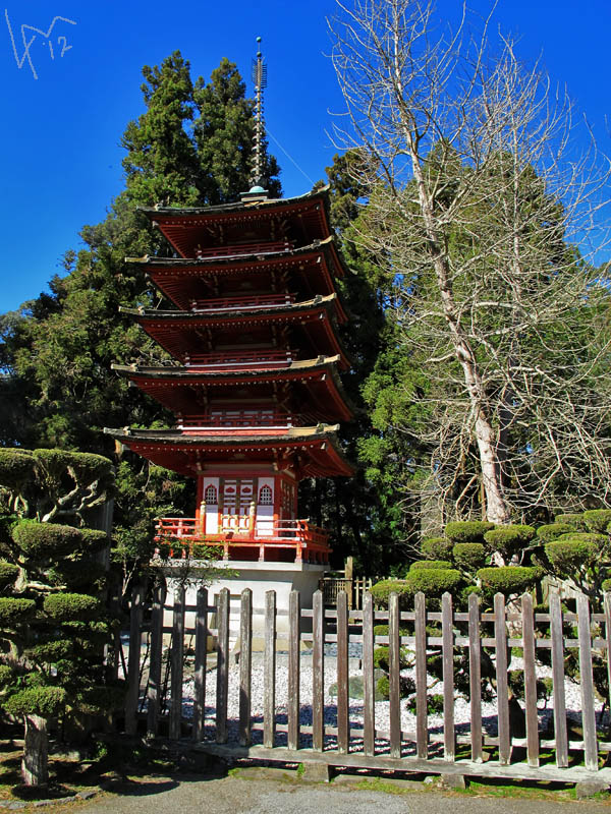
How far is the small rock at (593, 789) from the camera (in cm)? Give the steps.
Endpoints: (575, 791), (610, 786)
Real size ≈ 29.1 cm
Size in the image = √((610 - 575)² + (791 - 786)²) = 35 px
Focal length ≈ 590 px
Depth = focal length · real size / size in the image = 590 · 29.1 / 35 = 490.5 cm
